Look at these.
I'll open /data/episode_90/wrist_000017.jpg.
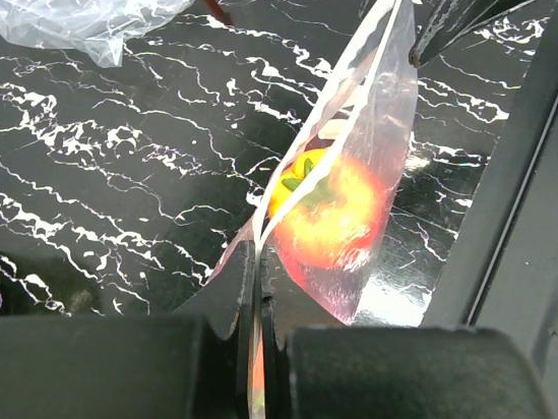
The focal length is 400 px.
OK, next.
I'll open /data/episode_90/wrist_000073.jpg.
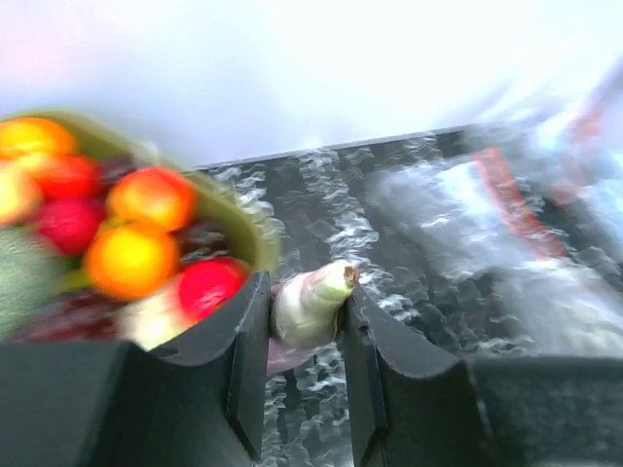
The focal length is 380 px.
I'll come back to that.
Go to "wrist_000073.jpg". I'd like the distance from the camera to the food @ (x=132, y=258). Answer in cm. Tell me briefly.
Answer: Close to 37.0 cm.
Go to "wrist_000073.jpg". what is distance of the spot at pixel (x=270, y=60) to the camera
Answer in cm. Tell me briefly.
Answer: 52.8 cm, roughly.
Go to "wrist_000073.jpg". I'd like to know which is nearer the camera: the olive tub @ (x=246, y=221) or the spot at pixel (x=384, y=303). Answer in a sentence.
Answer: That would be the olive tub @ (x=246, y=221).
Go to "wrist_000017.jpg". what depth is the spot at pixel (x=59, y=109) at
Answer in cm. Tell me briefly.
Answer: Estimated at 48.2 cm.
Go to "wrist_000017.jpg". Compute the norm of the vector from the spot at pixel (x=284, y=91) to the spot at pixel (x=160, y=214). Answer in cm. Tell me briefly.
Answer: Close to 19.5 cm.
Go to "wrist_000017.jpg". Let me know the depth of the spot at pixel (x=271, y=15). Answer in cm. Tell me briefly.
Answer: 48.6 cm.
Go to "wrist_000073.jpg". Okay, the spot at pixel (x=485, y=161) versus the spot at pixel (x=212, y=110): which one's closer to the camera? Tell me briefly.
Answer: Looks like the spot at pixel (x=212, y=110).
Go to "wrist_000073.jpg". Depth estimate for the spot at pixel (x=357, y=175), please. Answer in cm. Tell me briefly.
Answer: Around 66.8 cm.
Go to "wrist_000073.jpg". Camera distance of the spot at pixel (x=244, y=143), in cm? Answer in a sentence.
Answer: I'd say 64.5 cm.
